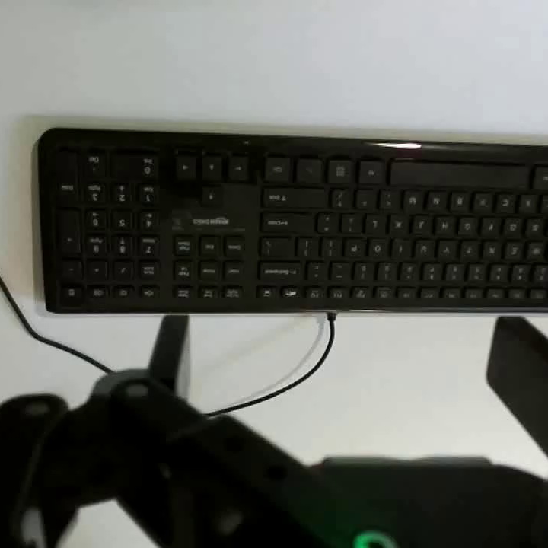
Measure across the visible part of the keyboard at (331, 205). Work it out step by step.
Actual size: about 13.4 cm
Edge pixels: (331, 138), (331, 310)
Apparent size = 310 - 138 = 172 px
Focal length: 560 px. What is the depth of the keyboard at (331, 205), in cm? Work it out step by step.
Distance from the camera = focal length * actual size / apparent size = 560 * 13.4 / 172 = 43.6 cm
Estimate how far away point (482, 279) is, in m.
0.459
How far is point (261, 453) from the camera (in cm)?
8.9
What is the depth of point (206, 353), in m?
0.477
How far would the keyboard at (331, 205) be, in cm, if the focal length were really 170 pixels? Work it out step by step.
Distance from the camera = focal length * actual size / apparent size = 170 * 13.4 / 172 = 13.2 cm
